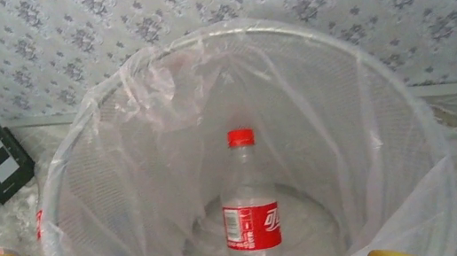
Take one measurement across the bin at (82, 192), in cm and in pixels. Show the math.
Physical span ≈ 25.7 cm
Opposite edges: (44, 185), (454, 185)
Apparent span = 454 − 44 = 410 px
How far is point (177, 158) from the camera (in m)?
0.39
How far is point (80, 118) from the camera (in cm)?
28.7
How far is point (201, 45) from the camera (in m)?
0.30
